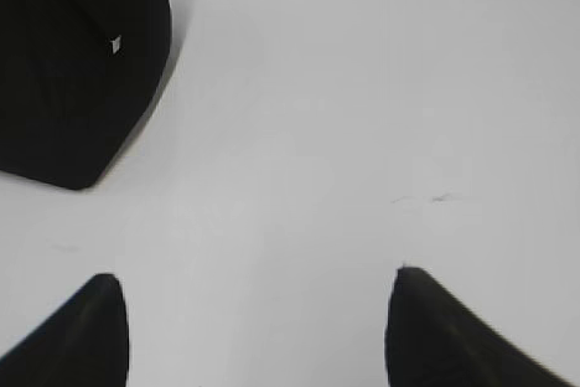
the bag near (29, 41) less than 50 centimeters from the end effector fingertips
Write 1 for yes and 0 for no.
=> 1
